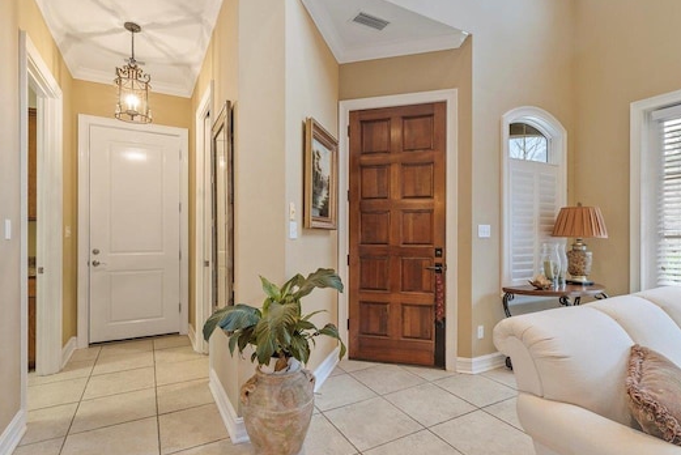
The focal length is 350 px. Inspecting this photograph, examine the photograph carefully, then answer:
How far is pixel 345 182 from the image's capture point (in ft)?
11.0

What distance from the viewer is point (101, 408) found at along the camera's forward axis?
2.30 metres

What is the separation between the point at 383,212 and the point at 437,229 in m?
0.51

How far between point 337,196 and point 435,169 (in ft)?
3.02

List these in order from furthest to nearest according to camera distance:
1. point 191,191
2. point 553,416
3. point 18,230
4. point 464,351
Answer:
point 191,191 → point 464,351 → point 18,230 → point 553,416

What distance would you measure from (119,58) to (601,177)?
4.91 m

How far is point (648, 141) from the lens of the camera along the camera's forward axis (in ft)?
11.0

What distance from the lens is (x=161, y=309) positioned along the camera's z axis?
3940mm

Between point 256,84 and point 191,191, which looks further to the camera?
point 191,191

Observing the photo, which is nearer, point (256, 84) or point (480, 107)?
point (256, 84)

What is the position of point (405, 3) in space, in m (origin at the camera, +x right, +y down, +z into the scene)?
(0.50, -1.74, 2.81)

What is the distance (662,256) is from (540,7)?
2719 millimetres

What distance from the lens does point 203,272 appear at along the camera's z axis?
11.1 feet

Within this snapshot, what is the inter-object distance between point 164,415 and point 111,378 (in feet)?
2.94

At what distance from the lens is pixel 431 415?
2.29 m

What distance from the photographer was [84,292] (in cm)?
355

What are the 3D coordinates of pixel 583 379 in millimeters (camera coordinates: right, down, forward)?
(821, 517, 1176)

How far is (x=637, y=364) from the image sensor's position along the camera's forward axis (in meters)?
1.23

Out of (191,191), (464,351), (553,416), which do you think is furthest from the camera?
(191,191)

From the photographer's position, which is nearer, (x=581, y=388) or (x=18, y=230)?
(x=581, y=388)

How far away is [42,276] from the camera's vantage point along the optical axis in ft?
9.49

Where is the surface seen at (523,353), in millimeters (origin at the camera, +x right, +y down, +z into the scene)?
(665, 462, 1266)

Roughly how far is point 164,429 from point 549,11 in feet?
16.6
